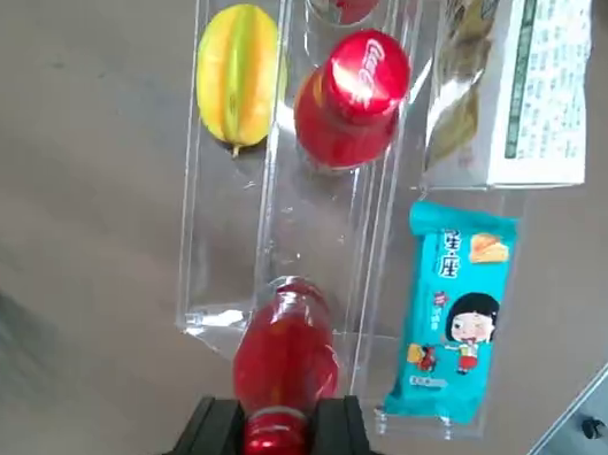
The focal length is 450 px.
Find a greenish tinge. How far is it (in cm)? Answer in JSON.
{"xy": [238, 72], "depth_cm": 32.4}
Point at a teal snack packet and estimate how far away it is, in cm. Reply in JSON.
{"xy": [452, 310], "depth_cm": 23.5}
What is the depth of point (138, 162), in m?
0.400
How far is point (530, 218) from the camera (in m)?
0.415
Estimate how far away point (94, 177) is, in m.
0.402
